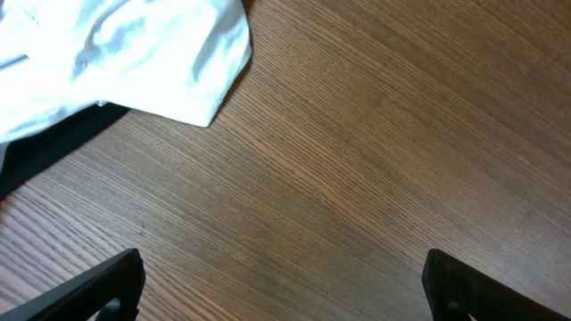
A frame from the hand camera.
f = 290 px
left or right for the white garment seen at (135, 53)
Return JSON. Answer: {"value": "left"}
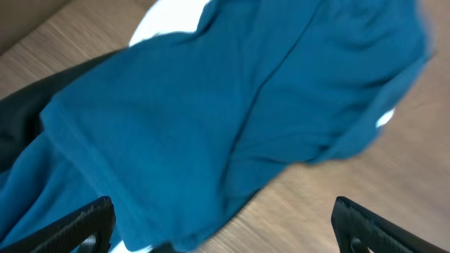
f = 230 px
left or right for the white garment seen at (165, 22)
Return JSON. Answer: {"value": "left"}
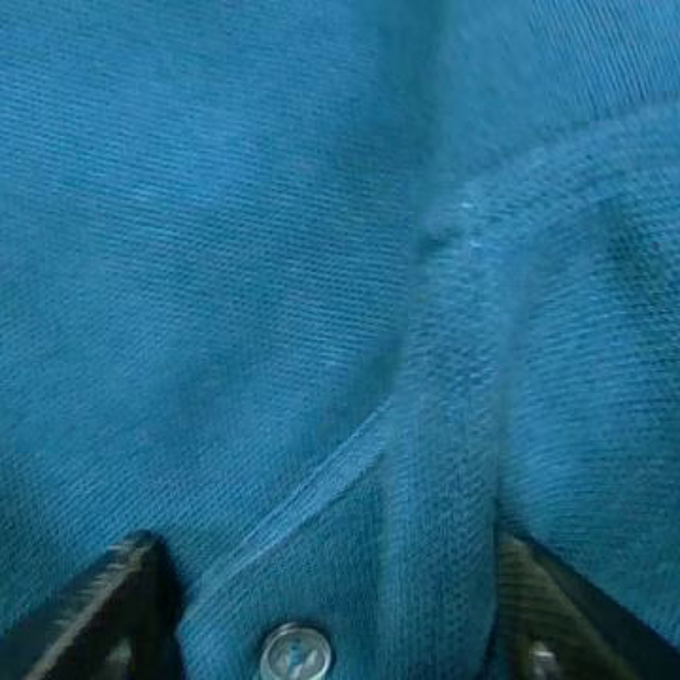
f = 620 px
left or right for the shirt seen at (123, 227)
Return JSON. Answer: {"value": "left"}
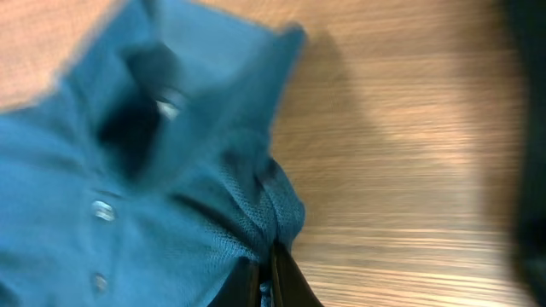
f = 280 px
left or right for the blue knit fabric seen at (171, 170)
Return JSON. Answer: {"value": "left"}
